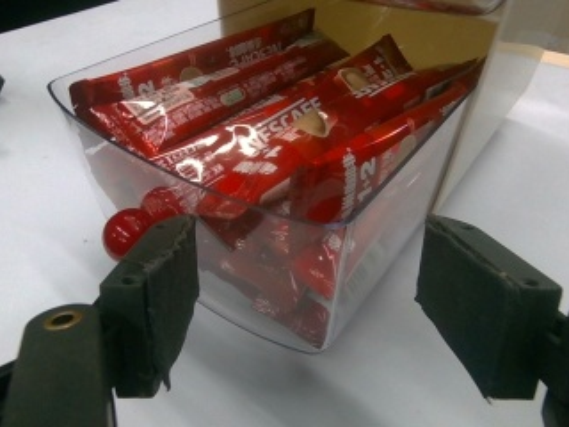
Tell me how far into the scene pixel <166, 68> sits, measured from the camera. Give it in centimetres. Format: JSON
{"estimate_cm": 17.5}
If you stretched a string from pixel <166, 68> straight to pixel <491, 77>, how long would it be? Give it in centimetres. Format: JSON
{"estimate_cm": 13.4}
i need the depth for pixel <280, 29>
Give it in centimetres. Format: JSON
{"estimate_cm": 21.1}
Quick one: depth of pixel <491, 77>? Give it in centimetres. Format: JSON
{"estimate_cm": 13.8}
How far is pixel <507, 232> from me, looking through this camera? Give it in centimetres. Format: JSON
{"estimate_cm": 19.4}
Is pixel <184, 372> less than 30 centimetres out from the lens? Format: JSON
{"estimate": true}
